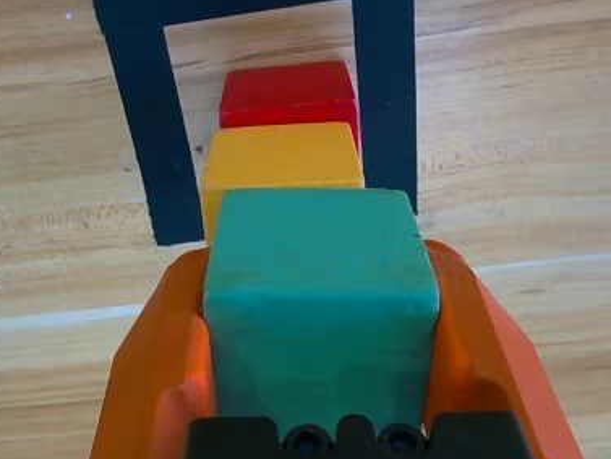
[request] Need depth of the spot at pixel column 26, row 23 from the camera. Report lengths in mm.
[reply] 205 mm from the camera.
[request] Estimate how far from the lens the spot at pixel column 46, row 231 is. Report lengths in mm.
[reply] It's roughly 244 mm from the lens.
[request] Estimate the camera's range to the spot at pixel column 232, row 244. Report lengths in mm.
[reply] Approximately 120 mm.
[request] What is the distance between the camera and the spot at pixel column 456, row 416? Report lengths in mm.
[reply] 81 mm from the camera.
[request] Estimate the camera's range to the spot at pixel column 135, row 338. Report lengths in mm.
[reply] Close to 110 mm.
